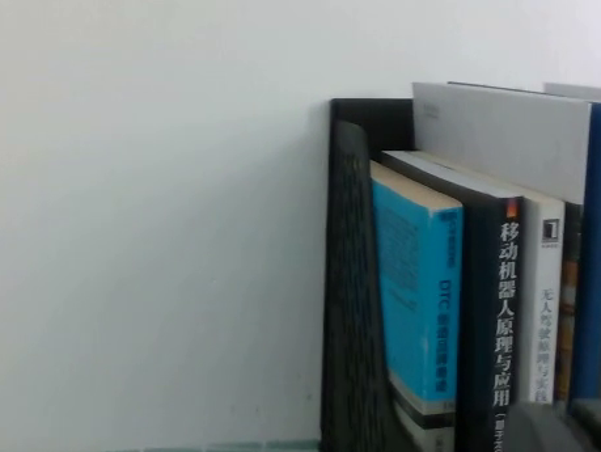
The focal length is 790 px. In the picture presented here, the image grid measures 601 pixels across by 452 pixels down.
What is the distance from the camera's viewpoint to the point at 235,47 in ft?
1.929

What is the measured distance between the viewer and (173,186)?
0.603 metres

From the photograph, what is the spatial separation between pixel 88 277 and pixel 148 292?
0.048 m

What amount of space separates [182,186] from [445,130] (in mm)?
198

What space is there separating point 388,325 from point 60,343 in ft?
0.880

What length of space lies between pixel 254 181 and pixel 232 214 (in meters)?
0.031

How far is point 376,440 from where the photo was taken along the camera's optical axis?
20.90 inches

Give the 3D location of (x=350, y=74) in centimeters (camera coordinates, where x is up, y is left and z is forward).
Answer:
(11.5, -3.7, 61.3)

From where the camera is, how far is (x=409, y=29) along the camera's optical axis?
0.615 m

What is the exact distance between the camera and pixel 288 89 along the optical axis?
1.984 ft

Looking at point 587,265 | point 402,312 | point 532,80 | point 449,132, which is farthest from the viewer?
point 532,80

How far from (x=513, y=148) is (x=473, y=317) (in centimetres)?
9.8

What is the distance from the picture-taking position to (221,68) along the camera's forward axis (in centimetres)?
58.9

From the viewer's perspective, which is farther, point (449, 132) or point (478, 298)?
point (449, 132)

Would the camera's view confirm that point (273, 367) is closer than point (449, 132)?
No

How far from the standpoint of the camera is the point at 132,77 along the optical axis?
0.577 metres

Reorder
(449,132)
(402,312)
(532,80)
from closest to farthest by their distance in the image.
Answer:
(402,312) < (449,132) < (532,80)

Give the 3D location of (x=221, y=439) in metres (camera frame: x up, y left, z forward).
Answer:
(-0.181, 0.066, 0.664)

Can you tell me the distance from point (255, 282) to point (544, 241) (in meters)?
0.282

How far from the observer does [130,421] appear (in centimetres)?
64.2

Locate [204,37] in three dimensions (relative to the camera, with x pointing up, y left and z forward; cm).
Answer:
(13.7, 6.9, 58.1)

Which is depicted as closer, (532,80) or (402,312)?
(402,312)

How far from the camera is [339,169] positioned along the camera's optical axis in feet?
1.962
